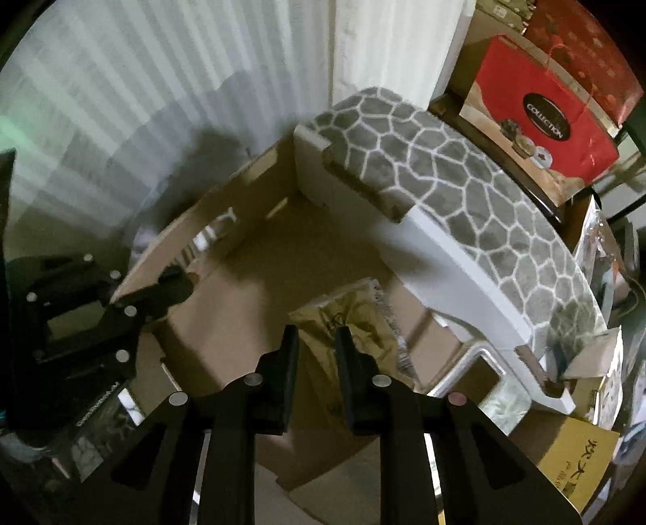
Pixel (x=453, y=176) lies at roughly 6.9in from the camera.
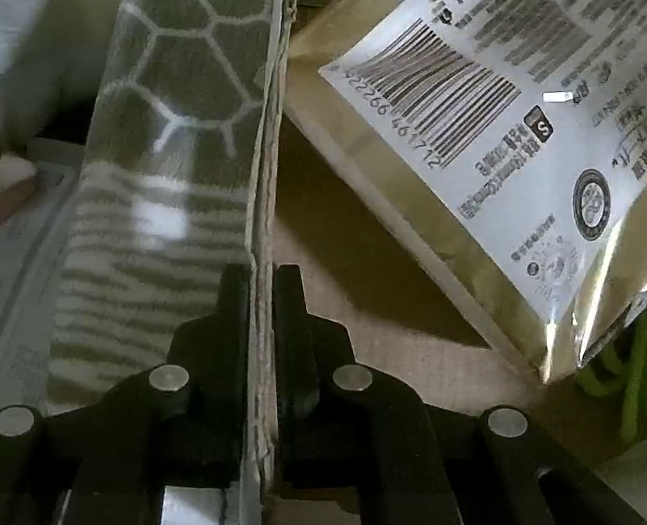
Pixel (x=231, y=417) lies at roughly 2.9in from the camera.
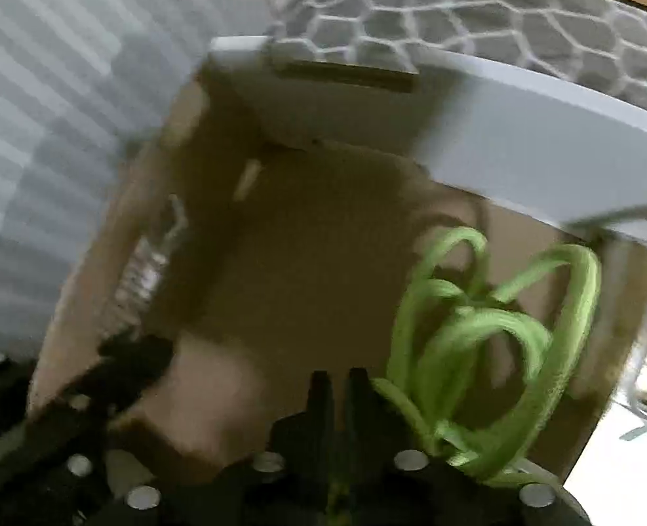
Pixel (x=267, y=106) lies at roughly 5.8in from the camera.
